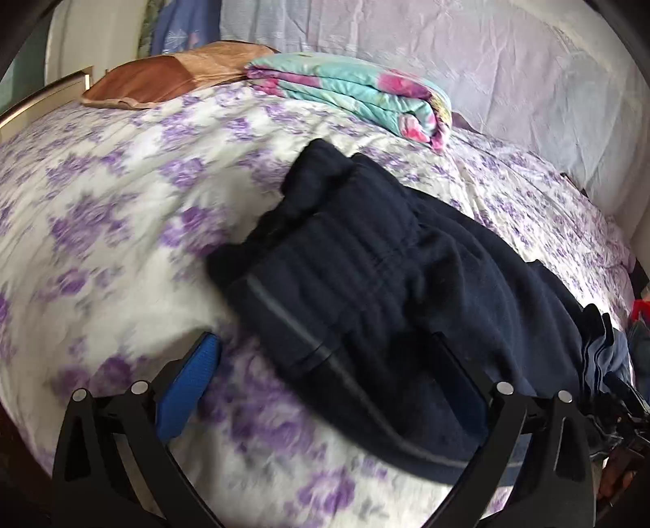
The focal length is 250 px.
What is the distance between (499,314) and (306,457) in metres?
0.121

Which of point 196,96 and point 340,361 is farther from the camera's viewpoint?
point 196,96

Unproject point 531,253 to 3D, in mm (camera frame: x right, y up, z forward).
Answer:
(299, 18, 265)

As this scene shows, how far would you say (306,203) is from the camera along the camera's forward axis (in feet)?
0.352

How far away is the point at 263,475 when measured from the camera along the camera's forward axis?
6.2cm

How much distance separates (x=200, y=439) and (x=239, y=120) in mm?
289

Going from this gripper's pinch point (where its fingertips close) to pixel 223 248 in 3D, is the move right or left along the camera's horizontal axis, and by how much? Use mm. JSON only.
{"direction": "left", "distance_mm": 49}

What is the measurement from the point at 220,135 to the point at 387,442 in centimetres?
27.0

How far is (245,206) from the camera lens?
15.3cm

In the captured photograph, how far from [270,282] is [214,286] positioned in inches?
1.66

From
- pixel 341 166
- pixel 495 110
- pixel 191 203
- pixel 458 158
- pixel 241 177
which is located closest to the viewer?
pixel 341 166

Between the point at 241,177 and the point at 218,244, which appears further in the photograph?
the point at 241,177

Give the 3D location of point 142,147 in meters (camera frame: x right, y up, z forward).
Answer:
(-0.174, 0.114, 0.173)

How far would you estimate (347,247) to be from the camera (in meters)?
0.099

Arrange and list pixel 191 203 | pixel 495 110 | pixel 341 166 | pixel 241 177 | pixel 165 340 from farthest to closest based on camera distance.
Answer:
pixel 495 110 → pixel 241 177 → pixel 191 203 → pixel 341 166 → pixel 165 340

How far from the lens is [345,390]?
8.2cm

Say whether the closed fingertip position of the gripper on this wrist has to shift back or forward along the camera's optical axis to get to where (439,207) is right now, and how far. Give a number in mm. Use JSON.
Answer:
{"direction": "forward", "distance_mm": 23}

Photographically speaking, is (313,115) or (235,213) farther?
(313,115)

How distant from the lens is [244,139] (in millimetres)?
230

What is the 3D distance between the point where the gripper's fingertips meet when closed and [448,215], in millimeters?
111

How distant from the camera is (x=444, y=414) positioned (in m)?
0.077

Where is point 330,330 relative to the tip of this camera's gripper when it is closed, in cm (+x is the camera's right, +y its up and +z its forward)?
(0.3, 1.2, -4.3)

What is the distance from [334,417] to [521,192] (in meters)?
0.728

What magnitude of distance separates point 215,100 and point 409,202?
333mm

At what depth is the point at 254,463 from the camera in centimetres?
6.5

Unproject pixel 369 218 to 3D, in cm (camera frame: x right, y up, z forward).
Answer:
(2.0, 2.1, 10.6)

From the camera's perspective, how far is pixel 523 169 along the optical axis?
0.517 meters
